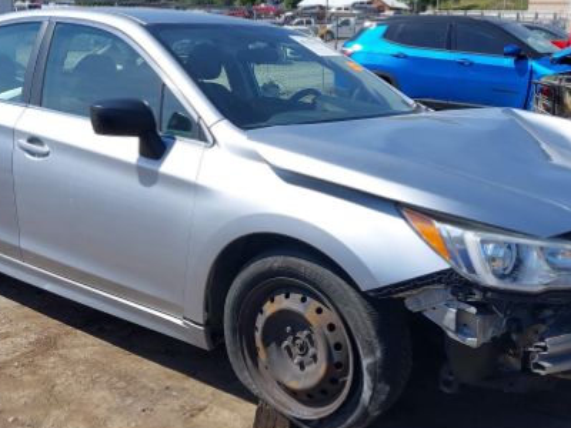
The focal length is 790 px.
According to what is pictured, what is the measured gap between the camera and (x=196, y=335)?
338 centimetres

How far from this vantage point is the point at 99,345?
4.14 metres

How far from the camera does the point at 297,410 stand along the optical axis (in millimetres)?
3138

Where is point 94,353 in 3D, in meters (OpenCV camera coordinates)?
(-0.97, 0.71, 4.05)

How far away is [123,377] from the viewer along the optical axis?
12.5 feet

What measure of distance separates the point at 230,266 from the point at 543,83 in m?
4.81

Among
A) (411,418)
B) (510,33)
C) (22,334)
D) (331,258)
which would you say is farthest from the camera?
(510,33)

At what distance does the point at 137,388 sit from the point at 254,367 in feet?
2.41

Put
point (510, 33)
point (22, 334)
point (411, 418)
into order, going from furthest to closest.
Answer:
point (510, 33) → point (22, 334) → point (411, 418)

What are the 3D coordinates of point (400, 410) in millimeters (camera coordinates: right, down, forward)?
(510, 870, 3544)

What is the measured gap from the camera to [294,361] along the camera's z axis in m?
3.12

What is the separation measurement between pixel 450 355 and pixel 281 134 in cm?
112

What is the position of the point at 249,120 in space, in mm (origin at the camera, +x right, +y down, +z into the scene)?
(-157, -404, 3415)

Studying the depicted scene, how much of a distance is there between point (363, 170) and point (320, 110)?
1.01 m

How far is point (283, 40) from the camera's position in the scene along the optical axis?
14.0 feet

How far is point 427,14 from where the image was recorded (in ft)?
34.6

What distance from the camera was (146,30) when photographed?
3.72 m

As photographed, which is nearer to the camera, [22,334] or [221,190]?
[221,190]

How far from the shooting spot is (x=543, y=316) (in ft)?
9.05

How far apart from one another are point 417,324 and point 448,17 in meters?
8.09

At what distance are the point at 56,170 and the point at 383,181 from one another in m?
1.70

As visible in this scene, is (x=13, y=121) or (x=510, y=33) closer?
(x=13, y=121)
